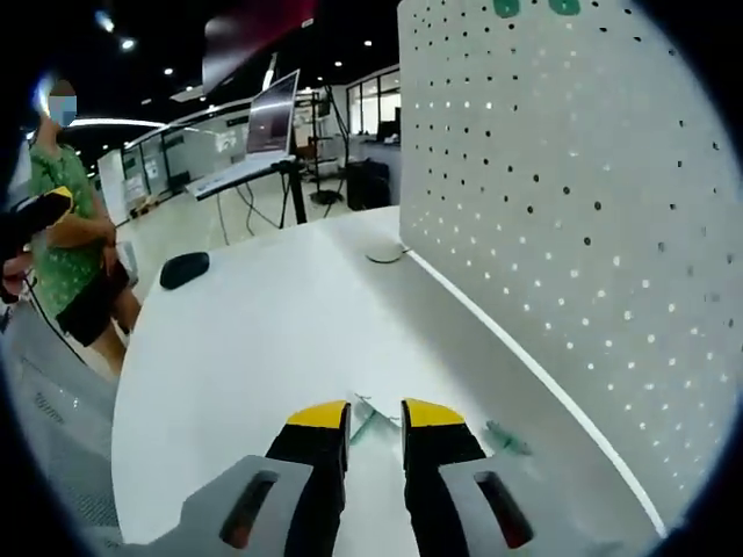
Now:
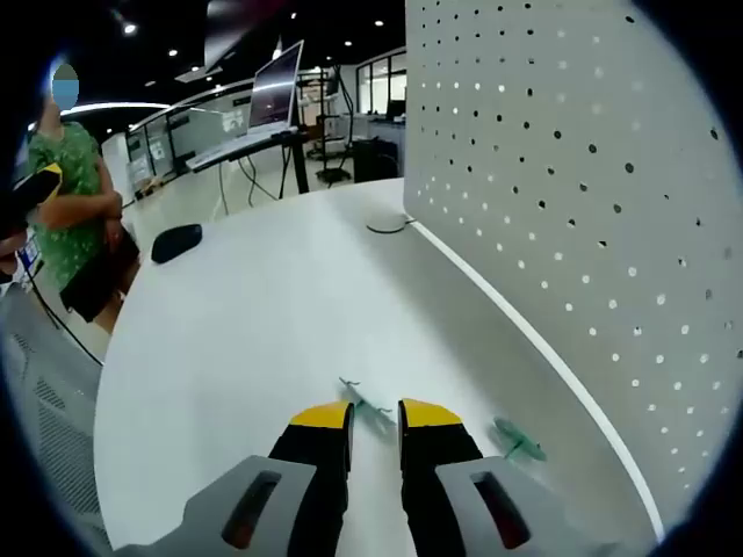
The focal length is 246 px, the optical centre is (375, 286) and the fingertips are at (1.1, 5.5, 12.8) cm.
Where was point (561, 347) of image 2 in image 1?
[545, 363]
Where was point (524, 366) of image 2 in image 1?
[513, 380]
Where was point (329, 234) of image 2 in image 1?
[330, 264]
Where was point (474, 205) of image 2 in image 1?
[464, 238]
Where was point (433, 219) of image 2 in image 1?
[427, 249]
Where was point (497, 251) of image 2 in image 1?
[485, 279]
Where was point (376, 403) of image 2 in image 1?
[387, 413]
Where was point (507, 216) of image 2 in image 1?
[493, 249]
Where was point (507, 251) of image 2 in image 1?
[494, 278]
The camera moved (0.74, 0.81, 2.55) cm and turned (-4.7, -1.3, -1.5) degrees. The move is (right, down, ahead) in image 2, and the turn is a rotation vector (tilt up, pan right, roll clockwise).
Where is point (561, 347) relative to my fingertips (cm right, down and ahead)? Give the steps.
Same point in image 1: (545, 363)
Lens distortion: too large to triangulate
Depth ~ 14.3 cm
Right of the camera ~ 14.1 cm
Down from the camera ~ 4.6 cm
From the fingertips = (right, down, depth) - fingertips = (14.1, 4.6, 14.3) - (1.1, 5.5, 12.8) = (13.0, -0.9, 1.5) cm
Between the fingers? no
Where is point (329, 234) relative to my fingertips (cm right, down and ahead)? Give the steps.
Same point in image 1: (330, 264)
Lens distortion: small
Corrected for the turn = (330, 264) rotated by (4.7, 1.3, 1.5) degrees = (336, 242)
Parallax in y = 242 - 234 = 8 px, too small to triangulate
Depth ~ 29.7 cm
Right of the camera ~ -5.8 cm
Down from the camera ~ -6.5 cm
From the fingertips = (right, down, depth) - fingertips = (-5.8, -6.5, 29.7) - (1.1, 5.5, 12.8) = (-6.9, -12.0, 16.9) cm
Between the fingers? no
